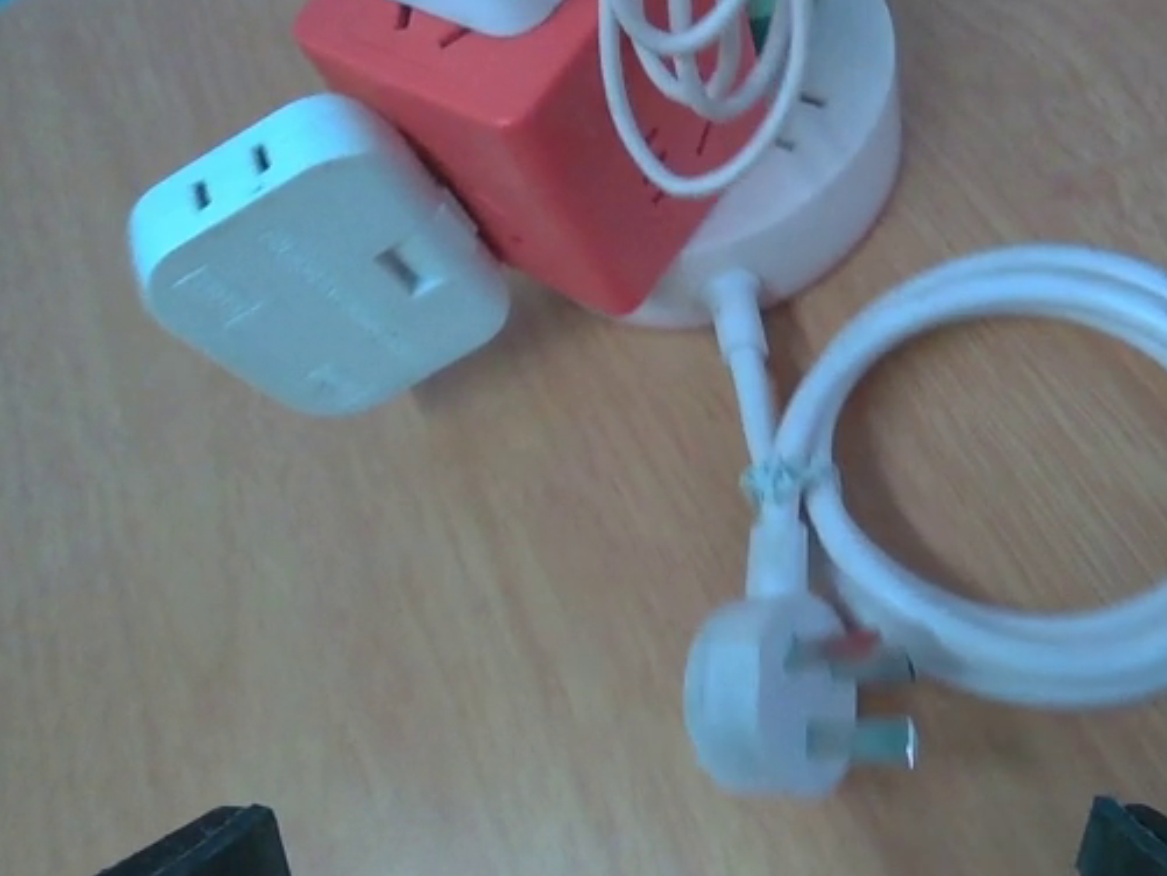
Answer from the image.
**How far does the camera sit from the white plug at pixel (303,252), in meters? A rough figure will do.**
about 0.17m

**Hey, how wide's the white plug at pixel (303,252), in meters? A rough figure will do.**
about 0.06m

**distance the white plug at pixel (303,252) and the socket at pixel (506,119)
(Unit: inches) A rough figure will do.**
about 2in

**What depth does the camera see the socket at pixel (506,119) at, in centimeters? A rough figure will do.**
about 14cm

